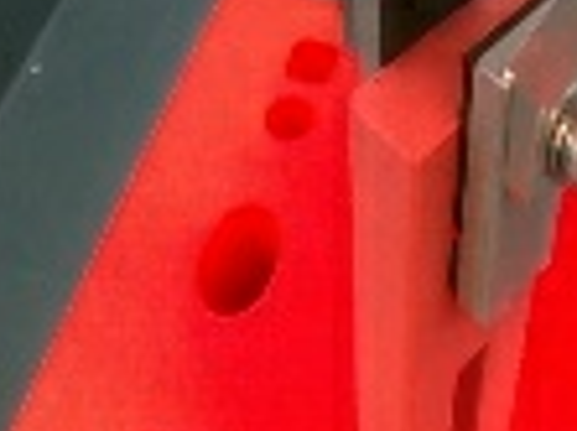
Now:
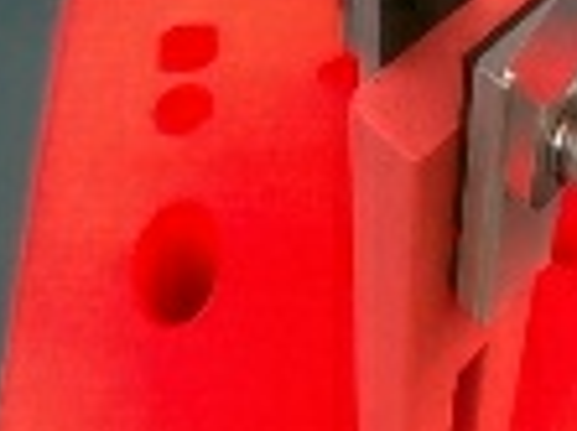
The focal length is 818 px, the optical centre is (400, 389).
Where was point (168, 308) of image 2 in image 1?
[240, 293]
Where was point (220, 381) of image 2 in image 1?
[243, 380]
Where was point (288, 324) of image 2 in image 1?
[318, 352]
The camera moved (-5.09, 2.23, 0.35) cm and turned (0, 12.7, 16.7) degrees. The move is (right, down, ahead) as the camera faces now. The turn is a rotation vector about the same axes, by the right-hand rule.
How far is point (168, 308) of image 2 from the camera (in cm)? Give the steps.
In image 1: (240, 293)
Lens distortion: small, but non-square pixels can throw off triangulation
Depth by eye ≈ 28.5 cm
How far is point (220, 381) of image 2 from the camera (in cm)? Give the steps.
In image 1: (243, 380)
Lens distortion: small
Corrected for the turn = (243, 380) rotated by (0, -12.7, -16.7) degrees = (50, 456)
Shift in x = 50 - 220 = -170 px
Pixels from centre = 50 - 400 = -350 px
Depth = (focal length · move right - pixels from centre · move ahead) / shift = (818 · (-5.09) - (-350) · 0.35) / (-170) = (-4163.62 - (-122.5)) / (-170) = -4041.12 / (-170) = 23.8 cm
